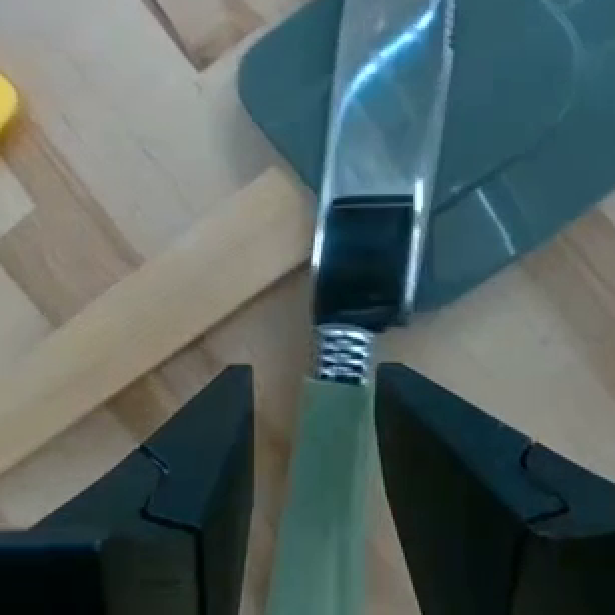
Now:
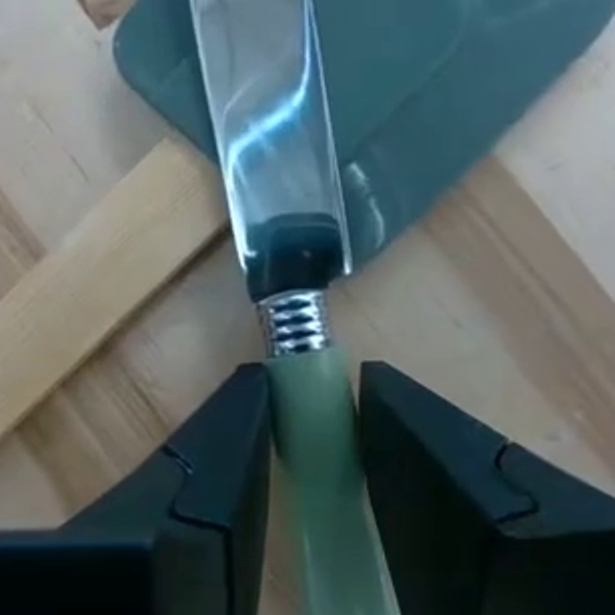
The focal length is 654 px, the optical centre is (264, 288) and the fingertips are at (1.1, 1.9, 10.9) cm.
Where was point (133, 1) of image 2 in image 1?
[244, 41]
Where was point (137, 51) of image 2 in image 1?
[259, 89]
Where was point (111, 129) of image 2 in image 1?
[218, 165]
